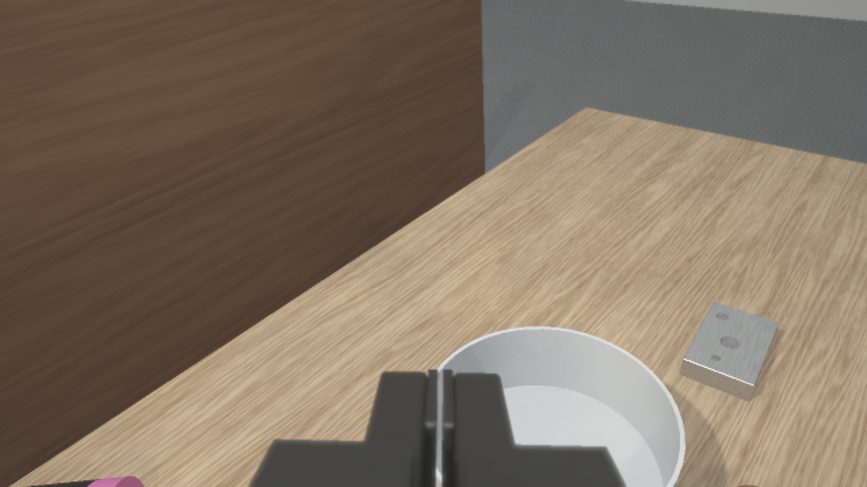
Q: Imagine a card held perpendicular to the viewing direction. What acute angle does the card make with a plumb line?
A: 34°.
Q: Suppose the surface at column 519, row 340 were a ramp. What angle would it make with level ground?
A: 90°.
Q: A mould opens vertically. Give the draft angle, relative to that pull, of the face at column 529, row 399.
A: 90°.
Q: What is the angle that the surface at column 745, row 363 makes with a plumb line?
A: 90°.
